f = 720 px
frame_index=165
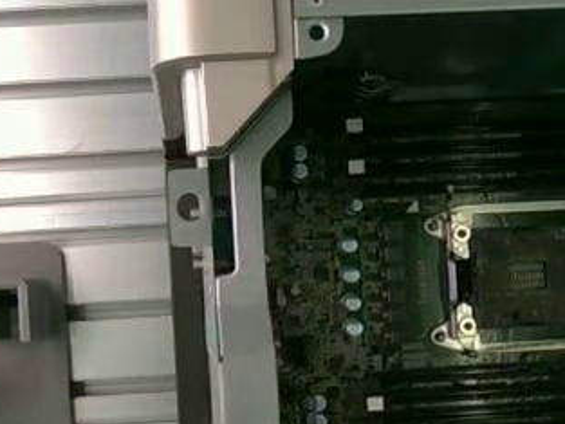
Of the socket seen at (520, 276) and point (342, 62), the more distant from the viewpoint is the socket seen at (520, 276).
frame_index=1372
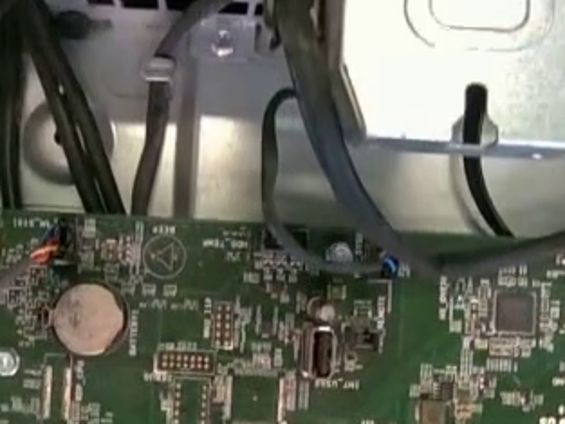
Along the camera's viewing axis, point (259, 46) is 0.226 meters out.
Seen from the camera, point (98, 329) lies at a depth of 0.195 meters.
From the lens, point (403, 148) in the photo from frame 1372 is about 0.138 meters away.
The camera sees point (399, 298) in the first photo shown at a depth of 0.362 meters.
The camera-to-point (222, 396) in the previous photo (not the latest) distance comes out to 0.204 meters.
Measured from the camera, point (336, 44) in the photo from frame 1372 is 0.136 meters away.
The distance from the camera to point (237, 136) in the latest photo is 0.225 meters.
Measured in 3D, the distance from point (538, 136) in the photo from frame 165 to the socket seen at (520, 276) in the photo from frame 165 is 0.073 meters.
